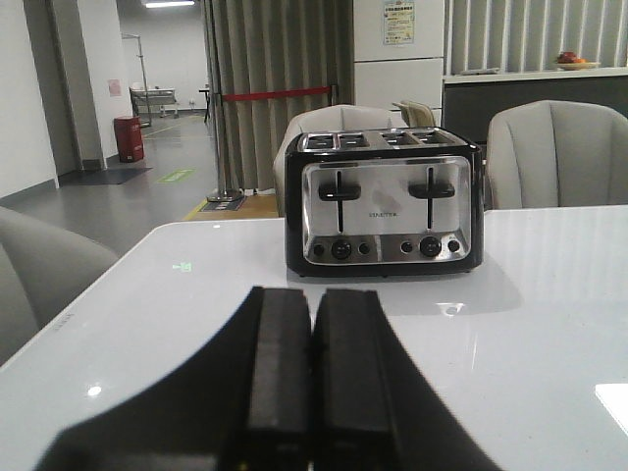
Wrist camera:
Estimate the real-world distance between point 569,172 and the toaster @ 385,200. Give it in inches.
40.0 in.
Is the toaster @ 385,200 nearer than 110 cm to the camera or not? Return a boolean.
True
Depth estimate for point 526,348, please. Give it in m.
0.477 m.
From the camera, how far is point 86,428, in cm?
6.3 cm.
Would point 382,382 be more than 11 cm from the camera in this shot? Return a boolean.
False
